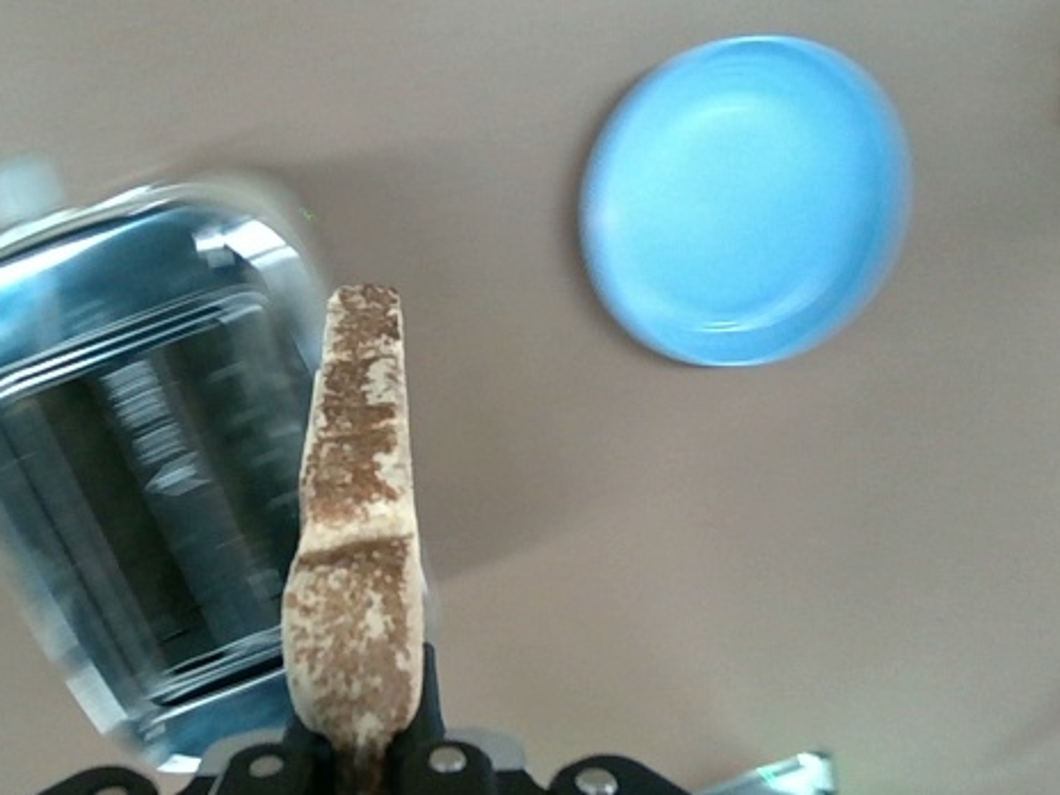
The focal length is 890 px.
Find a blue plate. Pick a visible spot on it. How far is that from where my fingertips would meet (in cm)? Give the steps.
Where the fingertips would meet: at (377, 694), depth ≈ 16.4 cm
Blue plate: at (748, 188), depth ≈ 54.9 cm
Ahead = object depth − fingertip depth = 54.9 − 16.4 = 38.5 cm
Right of the fingertips ≈ 20.6 cm
Down from the fingertips ≈ -16.9 cm
Distance = √(ahead² + right² + down²) = √(38.5² + 20.6² + (-16.9)²) = 46.8 cm
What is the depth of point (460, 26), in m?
0.503
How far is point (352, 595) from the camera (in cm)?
12.9
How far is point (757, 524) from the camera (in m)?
0.621
